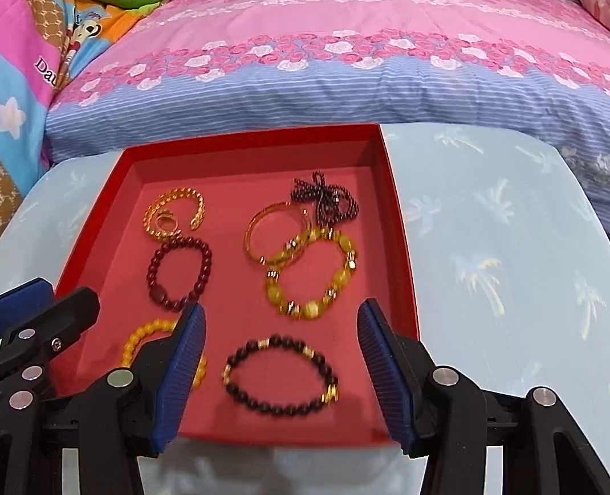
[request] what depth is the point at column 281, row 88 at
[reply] 37.1cm
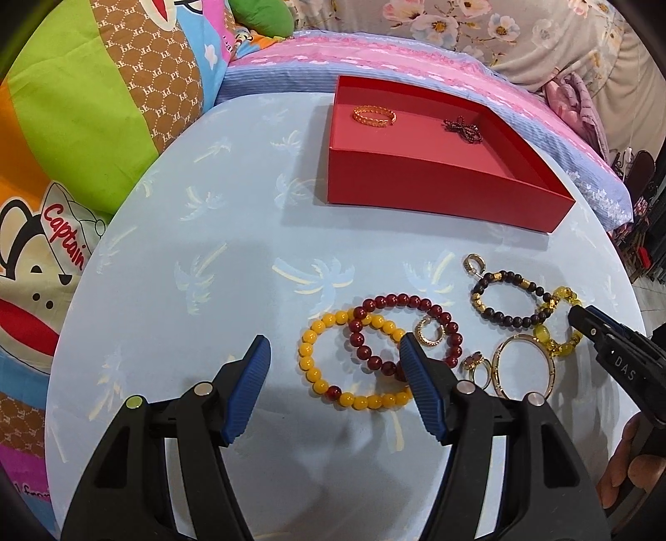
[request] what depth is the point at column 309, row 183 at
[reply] 21.2cm
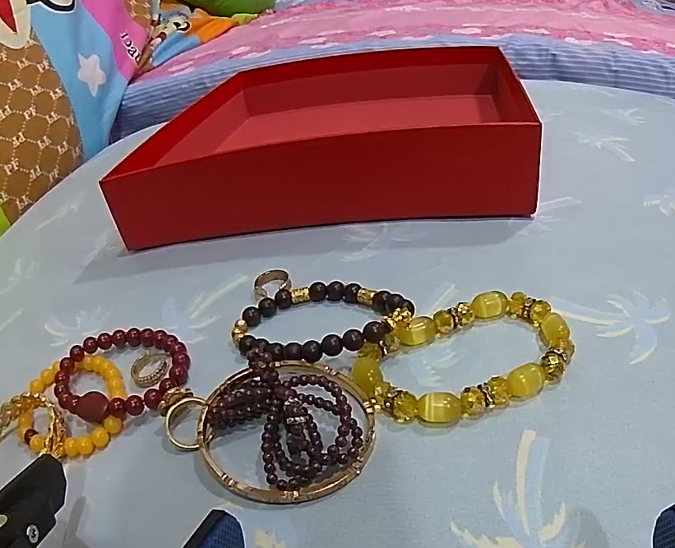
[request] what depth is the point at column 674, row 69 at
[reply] 45.1cm
